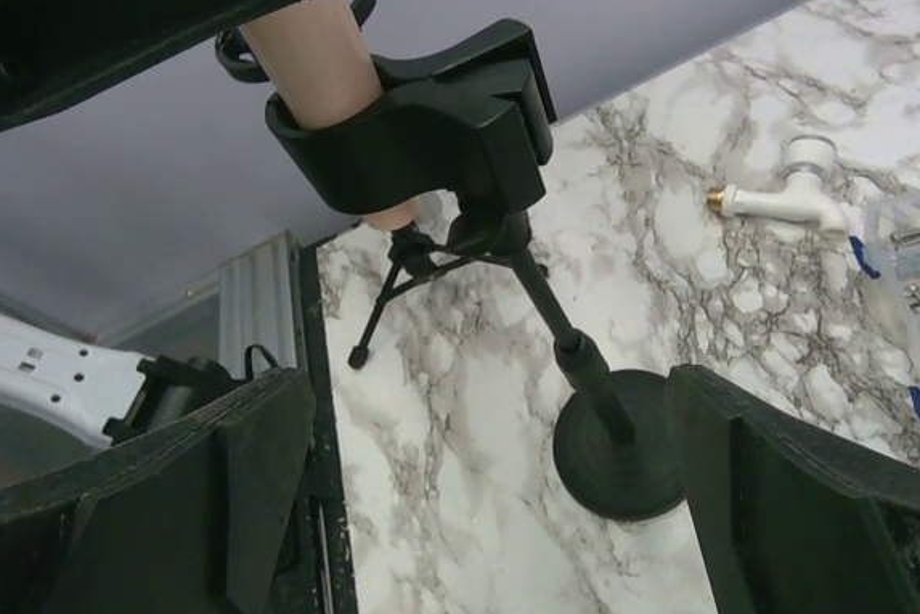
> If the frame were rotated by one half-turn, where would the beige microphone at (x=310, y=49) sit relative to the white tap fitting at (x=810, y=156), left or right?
right
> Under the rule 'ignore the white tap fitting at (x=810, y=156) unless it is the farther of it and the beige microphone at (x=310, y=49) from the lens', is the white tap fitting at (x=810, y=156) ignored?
no
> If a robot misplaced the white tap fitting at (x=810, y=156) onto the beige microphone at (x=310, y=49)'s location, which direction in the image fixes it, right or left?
right
